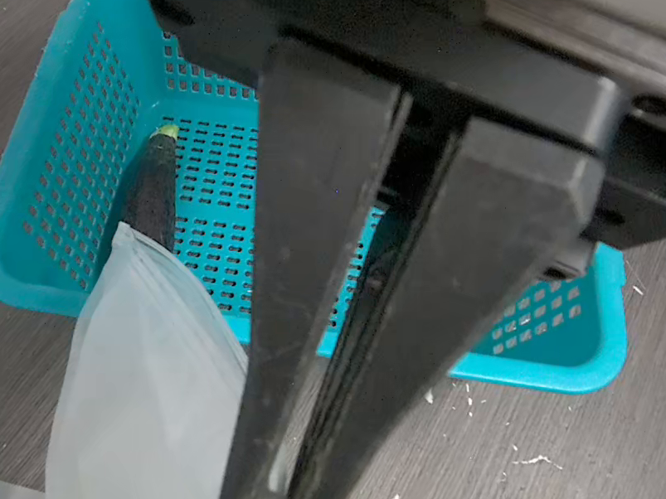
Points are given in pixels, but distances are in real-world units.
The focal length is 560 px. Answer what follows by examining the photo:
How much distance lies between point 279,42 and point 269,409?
5.4 cm

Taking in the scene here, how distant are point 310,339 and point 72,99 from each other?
335mm

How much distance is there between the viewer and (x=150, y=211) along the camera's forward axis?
37.6cm

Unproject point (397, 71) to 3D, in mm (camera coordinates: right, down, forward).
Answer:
(8, -23, 84)

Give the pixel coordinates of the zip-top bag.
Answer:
[139,468]

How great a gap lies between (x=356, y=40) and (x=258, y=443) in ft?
0.200

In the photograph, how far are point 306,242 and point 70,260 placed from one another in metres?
0.316

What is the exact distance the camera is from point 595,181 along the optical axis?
0.083 m

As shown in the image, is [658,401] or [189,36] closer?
[189,36]

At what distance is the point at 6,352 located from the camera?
0.353 m

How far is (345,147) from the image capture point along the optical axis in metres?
0.084

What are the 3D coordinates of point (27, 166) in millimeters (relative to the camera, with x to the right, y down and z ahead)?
(-180, -46, 308)

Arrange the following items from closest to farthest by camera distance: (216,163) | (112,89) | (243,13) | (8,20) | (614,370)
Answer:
(243,13) → (614,370) → (112,89) → (216,163) → (8,20)

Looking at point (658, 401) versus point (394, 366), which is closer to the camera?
point (394, 366)

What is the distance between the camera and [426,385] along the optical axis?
0.091 metres

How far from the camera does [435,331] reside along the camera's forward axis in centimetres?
8.8

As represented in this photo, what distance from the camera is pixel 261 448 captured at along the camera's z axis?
0.301 ft

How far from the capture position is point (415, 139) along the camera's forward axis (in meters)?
0.096
